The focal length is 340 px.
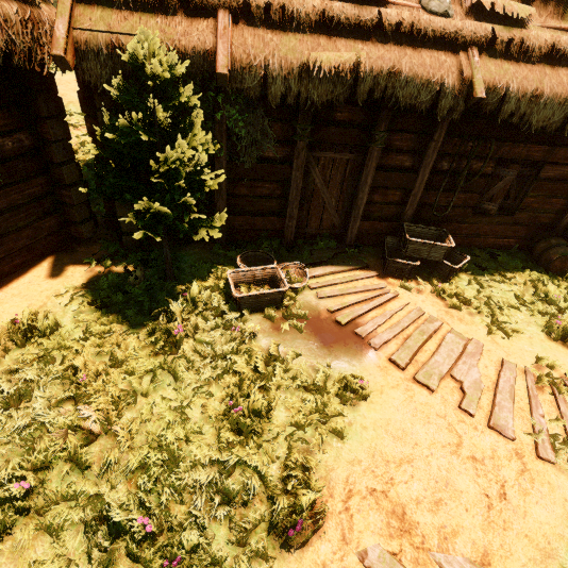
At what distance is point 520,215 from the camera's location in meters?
7.79

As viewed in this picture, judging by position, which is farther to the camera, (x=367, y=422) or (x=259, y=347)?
(x=259, y=347)

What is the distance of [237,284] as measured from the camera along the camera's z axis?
20.0ft

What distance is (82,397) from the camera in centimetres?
422

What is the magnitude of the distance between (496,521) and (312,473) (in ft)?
7.01

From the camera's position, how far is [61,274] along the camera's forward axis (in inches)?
236

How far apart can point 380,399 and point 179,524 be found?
2850 mm

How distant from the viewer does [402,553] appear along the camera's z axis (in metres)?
3.76

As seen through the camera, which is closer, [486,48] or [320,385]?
[320,385]

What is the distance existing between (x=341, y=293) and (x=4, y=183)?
5787 millimetres

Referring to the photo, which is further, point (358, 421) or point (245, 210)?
point (245, 210)

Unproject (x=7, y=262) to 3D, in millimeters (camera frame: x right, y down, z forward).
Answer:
(-4632, -373, 5730)

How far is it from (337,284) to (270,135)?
9.86 feet

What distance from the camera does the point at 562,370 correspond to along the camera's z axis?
558 centimetres

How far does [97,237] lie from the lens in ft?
22.8

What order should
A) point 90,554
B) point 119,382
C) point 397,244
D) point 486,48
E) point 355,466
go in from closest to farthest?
point 90,554, point 355,466, point 119,382, point 486,48, point 397,244

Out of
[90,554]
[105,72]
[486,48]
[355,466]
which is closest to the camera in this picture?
[90,554]

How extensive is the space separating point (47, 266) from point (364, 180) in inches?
240

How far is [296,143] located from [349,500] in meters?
5.46

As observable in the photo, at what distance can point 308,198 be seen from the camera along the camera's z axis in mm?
6993

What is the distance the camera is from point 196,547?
3.50 meters

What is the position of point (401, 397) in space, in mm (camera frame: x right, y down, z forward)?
(1669, 1598, 4857)

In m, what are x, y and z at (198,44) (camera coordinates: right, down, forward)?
(-1.20, -3.38, 4.72)
